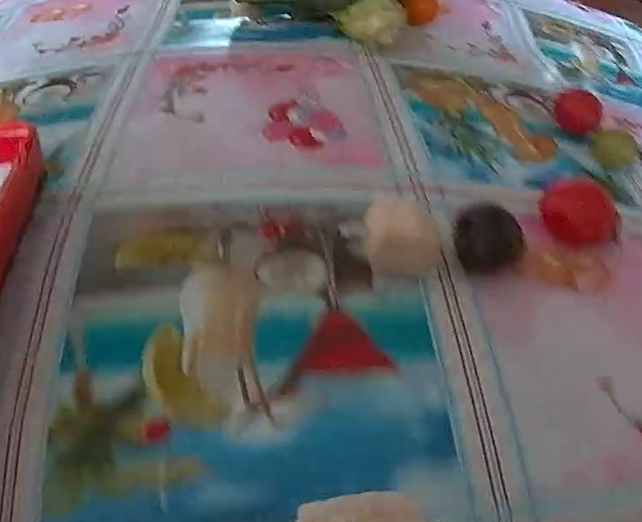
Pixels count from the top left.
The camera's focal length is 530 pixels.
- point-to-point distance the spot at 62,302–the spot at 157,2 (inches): 12
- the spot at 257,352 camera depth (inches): 6
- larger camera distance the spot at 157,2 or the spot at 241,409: spot at 157,2
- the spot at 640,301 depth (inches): 8
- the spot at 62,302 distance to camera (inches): 7
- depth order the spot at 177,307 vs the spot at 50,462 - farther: spot at 177,307
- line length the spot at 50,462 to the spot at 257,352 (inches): 3
